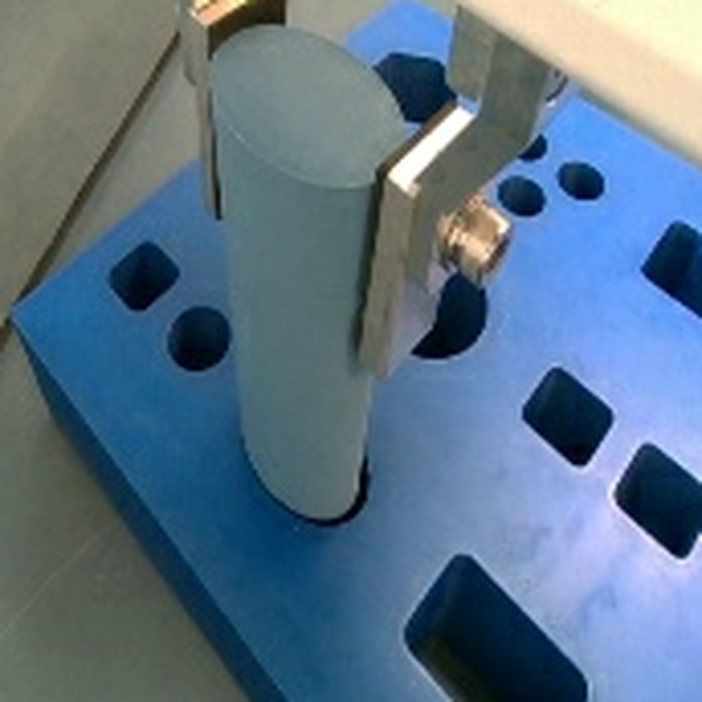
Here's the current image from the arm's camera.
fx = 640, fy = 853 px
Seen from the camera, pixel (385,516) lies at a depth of 19.4 centimetres.
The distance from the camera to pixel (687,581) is 19.1 centimetres.
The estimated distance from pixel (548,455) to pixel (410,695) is 7.5 centimetres.
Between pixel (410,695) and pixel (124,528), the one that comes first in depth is pixel (410,695).
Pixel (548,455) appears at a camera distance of 20.9 centimetres.
